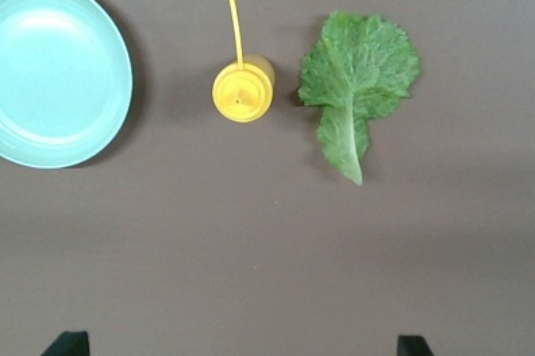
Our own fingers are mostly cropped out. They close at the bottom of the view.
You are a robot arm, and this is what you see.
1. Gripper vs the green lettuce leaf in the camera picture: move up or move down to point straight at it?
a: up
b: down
a: up
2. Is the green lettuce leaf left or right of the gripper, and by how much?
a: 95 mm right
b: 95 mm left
a: 95 mm right
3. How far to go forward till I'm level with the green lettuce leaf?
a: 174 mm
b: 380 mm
b: 380 mm
